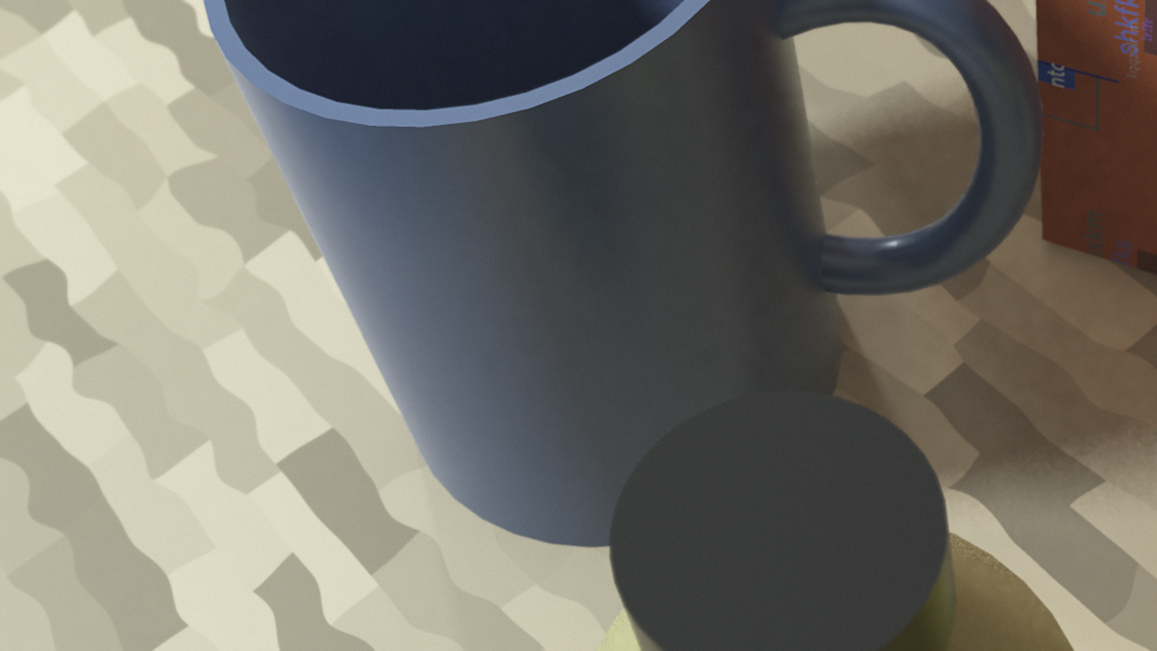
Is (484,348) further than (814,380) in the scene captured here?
No

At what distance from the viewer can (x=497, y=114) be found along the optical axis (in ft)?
0.793

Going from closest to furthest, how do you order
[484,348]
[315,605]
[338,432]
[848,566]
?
[848,566]
[484,348]
[315,605]
[338,432]

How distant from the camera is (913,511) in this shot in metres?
0.162

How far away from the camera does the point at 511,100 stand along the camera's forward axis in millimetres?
243

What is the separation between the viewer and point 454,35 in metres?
0.331

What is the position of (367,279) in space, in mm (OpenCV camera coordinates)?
(-32, -7, 282)

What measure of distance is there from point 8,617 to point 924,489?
22.8 centimetres

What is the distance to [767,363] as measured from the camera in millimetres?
304

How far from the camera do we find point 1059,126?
318 mm

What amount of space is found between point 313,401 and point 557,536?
6.3 cm

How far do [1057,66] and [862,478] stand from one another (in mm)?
162

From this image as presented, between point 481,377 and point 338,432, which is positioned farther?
point 338,432

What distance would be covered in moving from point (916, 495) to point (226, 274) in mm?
246

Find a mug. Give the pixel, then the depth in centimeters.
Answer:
(596, 214), 25.9 centimeters

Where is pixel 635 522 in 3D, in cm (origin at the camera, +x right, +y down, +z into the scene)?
(0.5, 1.8, 16.8)

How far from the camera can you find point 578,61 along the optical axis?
34.3 cm

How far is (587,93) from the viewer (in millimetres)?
242
